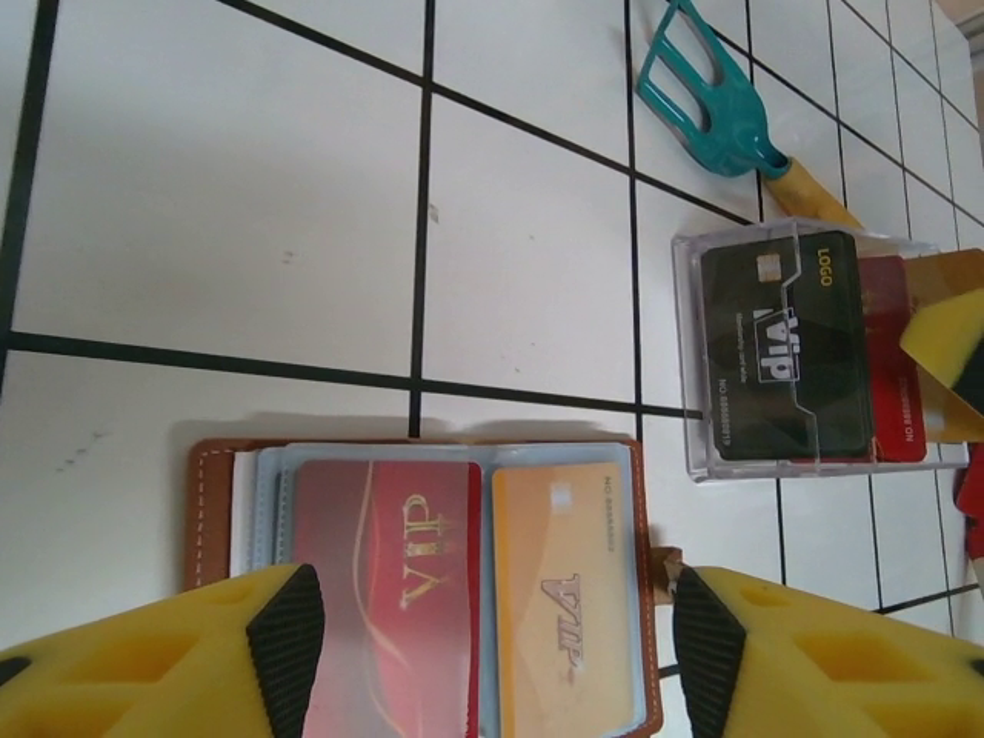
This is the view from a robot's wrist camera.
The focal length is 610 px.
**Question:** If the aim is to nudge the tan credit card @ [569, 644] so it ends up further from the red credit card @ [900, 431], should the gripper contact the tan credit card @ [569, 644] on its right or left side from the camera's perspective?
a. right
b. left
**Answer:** a

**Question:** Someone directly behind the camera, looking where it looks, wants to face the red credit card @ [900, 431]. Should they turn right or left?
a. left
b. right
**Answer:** b

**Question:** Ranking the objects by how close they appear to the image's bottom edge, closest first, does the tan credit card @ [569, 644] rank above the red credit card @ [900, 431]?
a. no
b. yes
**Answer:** b

